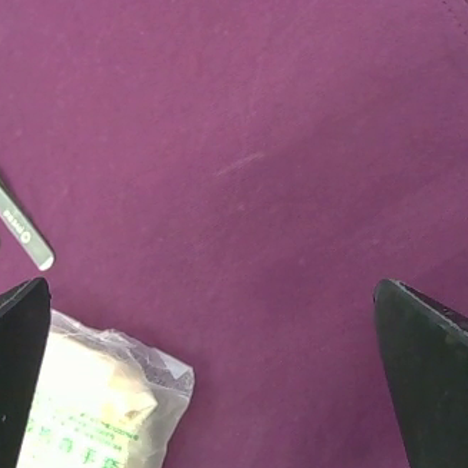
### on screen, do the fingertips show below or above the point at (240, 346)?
above

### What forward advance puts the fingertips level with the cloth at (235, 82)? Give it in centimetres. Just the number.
10.2

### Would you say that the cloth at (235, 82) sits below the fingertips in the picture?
no

